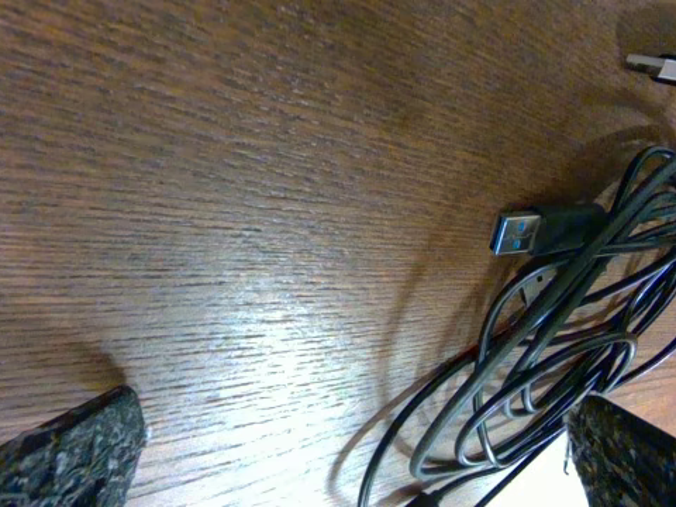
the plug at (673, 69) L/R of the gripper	right
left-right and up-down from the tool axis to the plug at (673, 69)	9.3cm to the right / 6.2cm up
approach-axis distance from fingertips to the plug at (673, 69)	7.7cm
